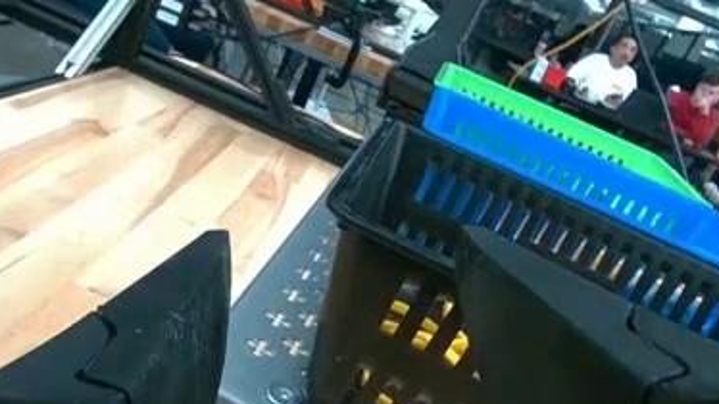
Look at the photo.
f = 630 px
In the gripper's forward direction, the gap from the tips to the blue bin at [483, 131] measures 21.0 cm.
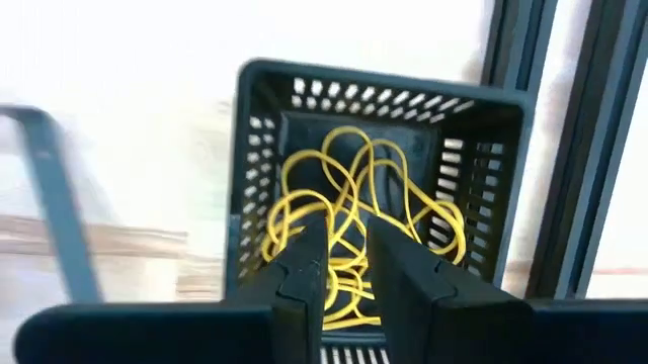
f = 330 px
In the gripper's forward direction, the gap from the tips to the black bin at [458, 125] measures 6.3 cm.
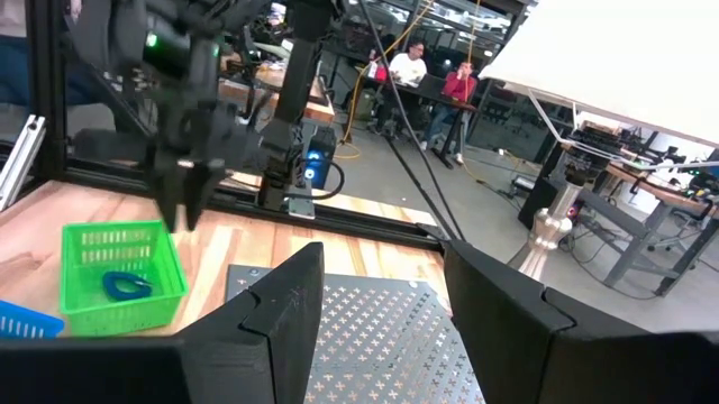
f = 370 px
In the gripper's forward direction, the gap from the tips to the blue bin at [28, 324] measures 15.9 cm.
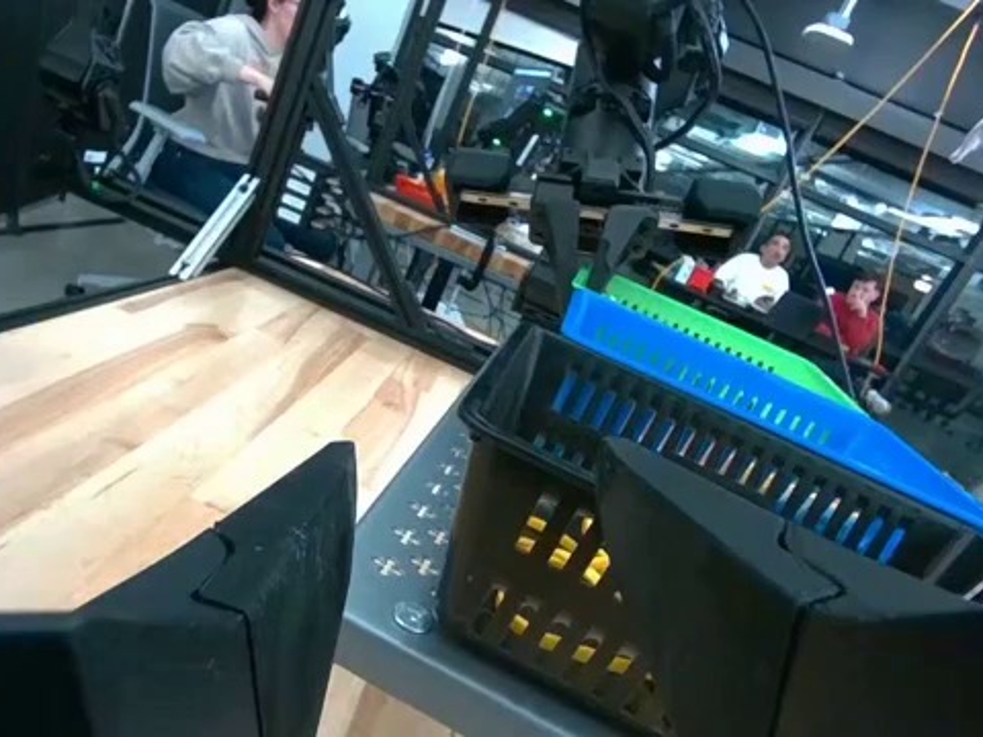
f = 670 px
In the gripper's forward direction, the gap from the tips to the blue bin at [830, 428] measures 17.6 cm.
